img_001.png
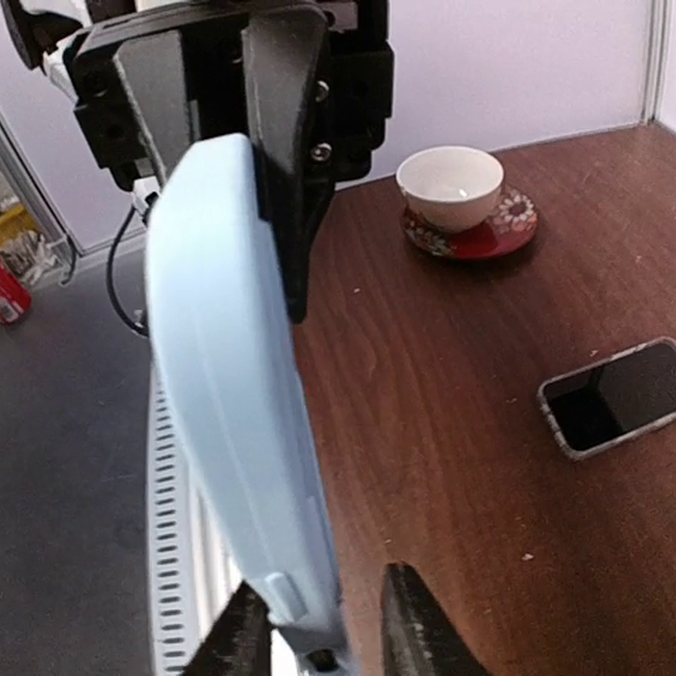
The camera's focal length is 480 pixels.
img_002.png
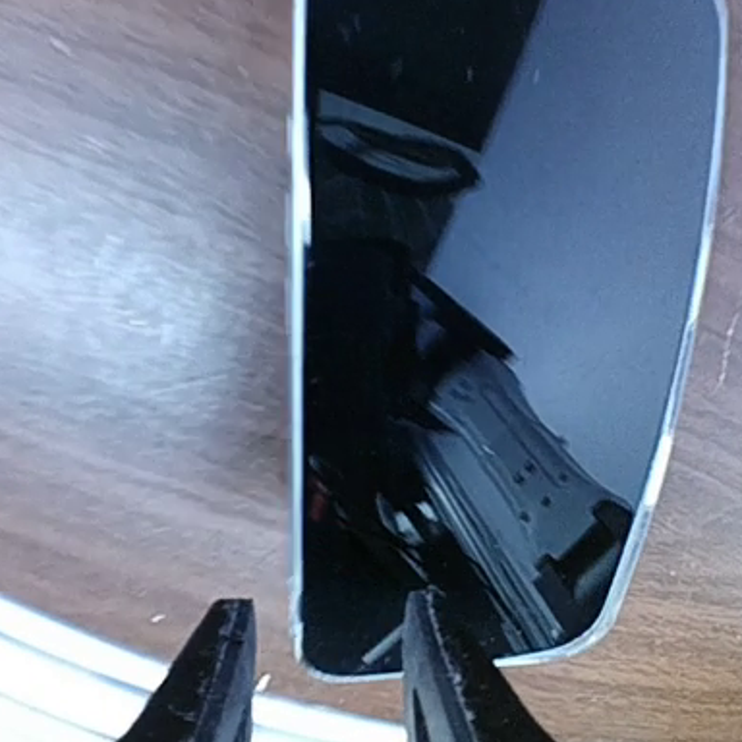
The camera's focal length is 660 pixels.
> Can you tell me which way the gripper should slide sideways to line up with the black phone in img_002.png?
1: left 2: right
2
